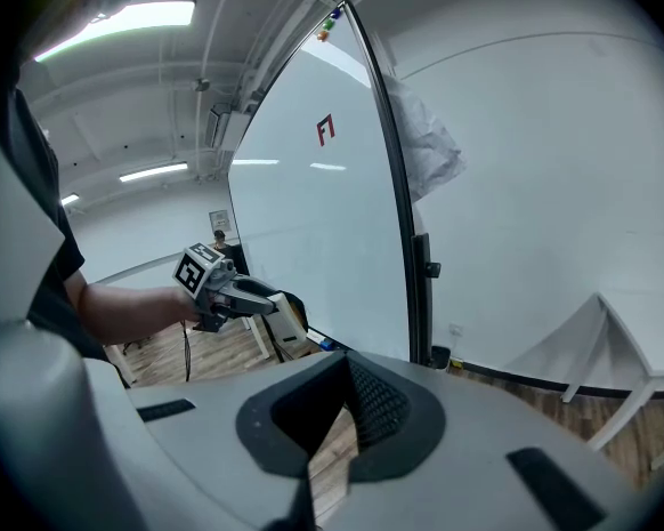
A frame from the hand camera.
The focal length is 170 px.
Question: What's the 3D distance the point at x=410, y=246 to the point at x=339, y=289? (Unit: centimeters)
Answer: 22.7

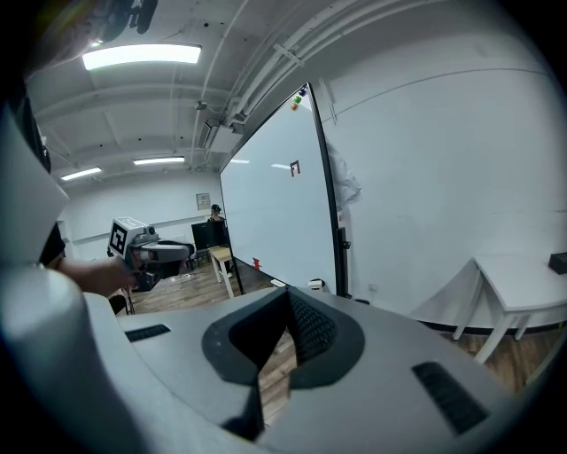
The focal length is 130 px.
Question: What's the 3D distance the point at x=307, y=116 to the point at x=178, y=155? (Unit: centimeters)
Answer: 439.1

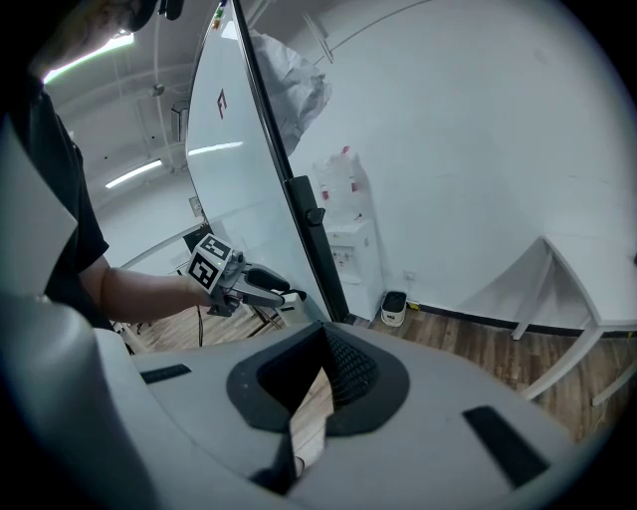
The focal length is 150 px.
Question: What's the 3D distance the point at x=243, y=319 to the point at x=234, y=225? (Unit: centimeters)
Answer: 171.8

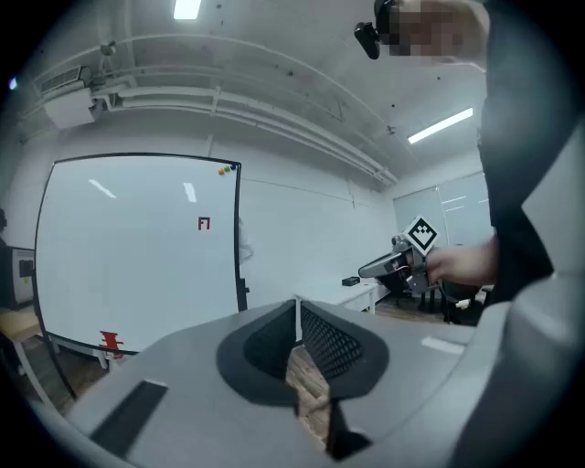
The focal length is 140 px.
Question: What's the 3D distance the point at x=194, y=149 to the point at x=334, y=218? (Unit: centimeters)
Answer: 223.8

